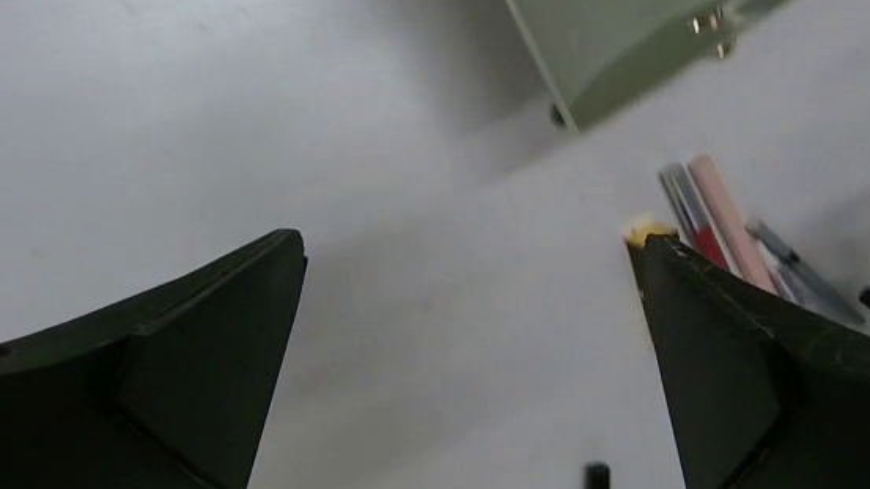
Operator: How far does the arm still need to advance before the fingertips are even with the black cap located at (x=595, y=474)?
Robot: The black cap located at (x=595, y=474) is 1.2 cm ahead.
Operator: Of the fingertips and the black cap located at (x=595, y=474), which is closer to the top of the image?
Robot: The fingertips are closer to the top edge than the black cap located at (x=595, y=474).
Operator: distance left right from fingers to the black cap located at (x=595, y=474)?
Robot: Something like 6.6 cm right.
